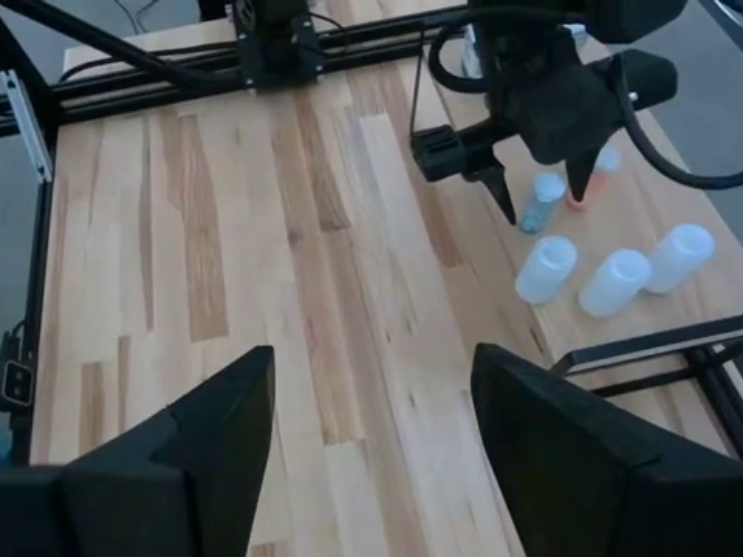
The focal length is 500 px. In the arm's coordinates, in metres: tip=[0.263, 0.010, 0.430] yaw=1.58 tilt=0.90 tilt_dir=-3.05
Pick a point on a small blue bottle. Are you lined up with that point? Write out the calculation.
Small blue bottle: pixel (550, 186)
Spot straight below the gripper: (386, 534)
Error right in the image ≈ 0.148 m
Error up in the image ≈ 0.238 m
Image right, in the arm's axes = (cos(yaw), sin(yaw)) = (cos(1.58), sin(1.58)) = (-0.009, 1.000)
Image up, in the arm's axes = (-sin(yaw), cos(yaw)) = (-1.000, -0.009)
Move = error right * image right + error up * image up = 0.148 * (-0.009, 1.000) + 0.238 * (-1.000, -0.009) = (-0.239, 0.146) m
Goal = tip + move = (0.263, 0.010) + (-0.239, 0.146) = (0.024, 0.156) m
Distance to move = sqrt((-0.239)^2 + 0.146^2) = 0.280 m
Lined up (within 0.02 m)? 0.280 >= 0.02, so no
